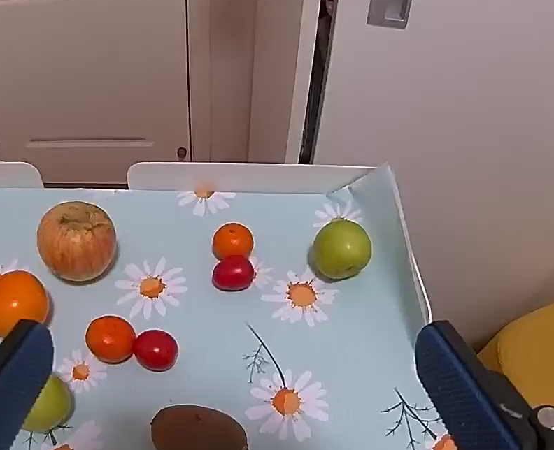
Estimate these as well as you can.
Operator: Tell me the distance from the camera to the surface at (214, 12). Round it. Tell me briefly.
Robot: Estimated at 1.10 m.
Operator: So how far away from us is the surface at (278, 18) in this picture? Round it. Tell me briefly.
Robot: Approximately 0.59 m.
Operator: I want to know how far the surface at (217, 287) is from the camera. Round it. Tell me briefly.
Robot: The depth is 0.37 m.
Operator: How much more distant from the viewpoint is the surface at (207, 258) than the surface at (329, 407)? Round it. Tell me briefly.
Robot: 0.09 m behind.
